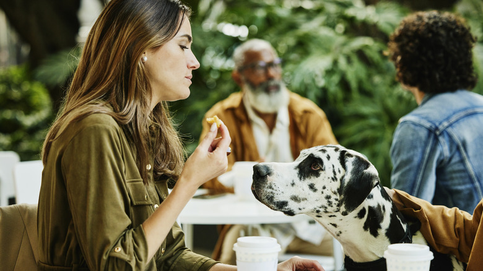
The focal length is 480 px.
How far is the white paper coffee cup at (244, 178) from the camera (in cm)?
298.2
